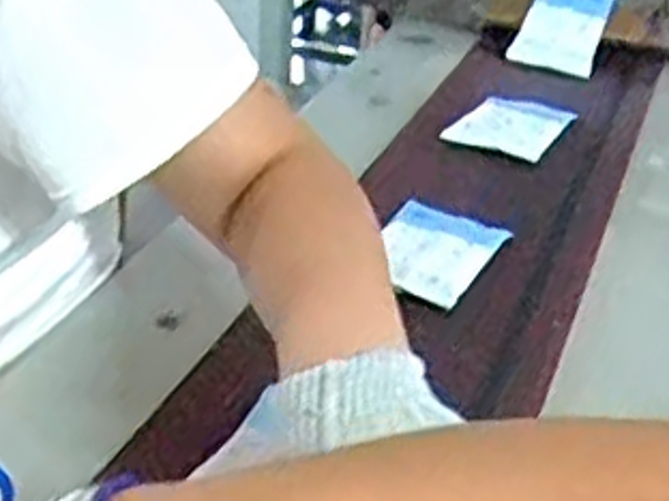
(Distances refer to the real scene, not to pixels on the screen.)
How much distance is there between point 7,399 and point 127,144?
233 millimetres

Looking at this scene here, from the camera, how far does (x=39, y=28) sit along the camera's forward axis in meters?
0.59

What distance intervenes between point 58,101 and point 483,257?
332mm

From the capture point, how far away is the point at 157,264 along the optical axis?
811 millimetres

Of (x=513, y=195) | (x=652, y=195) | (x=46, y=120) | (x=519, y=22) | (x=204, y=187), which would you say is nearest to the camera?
(x=46, y=120)

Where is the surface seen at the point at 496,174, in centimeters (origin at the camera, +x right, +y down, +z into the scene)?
(14.0, -6.6, 102.5)

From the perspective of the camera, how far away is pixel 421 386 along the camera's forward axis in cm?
49.8

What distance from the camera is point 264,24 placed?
146.1cm

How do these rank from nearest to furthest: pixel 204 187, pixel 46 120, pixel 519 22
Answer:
pixel 46 120 < pixel 204 187 < pixel 519 22

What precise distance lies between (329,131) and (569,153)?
0.33m

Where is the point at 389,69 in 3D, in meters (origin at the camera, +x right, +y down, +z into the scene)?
(0.060, -0.194, 1.286)

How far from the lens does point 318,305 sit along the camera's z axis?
20.97 inches

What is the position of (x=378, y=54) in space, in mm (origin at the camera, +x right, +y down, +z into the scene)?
(49, -214, 1313)

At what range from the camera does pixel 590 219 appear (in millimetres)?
1030

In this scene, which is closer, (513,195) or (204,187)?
(204,187)

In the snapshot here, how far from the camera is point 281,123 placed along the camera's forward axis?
0.65 metres

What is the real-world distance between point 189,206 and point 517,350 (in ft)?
1.47

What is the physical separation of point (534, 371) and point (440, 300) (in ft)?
0.94

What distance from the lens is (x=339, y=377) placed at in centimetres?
48.9

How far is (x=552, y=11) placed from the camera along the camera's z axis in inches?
49.52

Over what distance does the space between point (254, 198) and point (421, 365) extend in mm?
181

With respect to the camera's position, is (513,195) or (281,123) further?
(513,195)

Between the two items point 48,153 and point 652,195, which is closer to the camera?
point 48,153
